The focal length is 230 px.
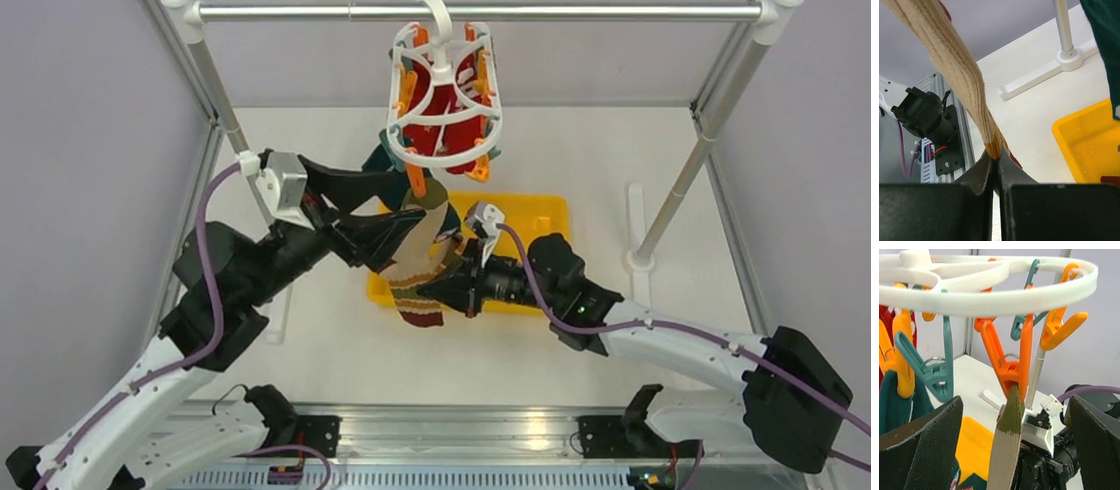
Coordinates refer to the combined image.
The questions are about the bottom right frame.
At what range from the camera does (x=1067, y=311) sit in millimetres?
779

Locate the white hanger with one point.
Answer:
(1019, 293)

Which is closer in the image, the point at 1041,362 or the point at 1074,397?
the point at 1074,397

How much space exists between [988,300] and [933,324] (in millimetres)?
826

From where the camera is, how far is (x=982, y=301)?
108 millimetres

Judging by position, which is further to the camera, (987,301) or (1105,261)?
(1105,261)

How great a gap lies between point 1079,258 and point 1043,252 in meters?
0.122

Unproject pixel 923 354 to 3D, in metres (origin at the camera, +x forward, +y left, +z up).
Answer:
(0.899, 0.286, 0.057)

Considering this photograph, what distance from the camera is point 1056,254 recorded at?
28.64 inches

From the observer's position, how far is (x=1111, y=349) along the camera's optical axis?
740mm

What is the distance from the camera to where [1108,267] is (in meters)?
0.655

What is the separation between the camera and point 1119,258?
632 millimetres

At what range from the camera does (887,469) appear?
66mm

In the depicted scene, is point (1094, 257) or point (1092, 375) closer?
point (1094, 257)

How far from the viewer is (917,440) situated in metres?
0.085

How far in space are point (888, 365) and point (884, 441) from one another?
0.098 m

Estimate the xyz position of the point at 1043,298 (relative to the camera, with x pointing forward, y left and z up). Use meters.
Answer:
(0.111, -0.021, 0.034)

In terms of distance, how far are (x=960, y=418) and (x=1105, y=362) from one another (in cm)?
73.8

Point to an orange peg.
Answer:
[1009, 364]
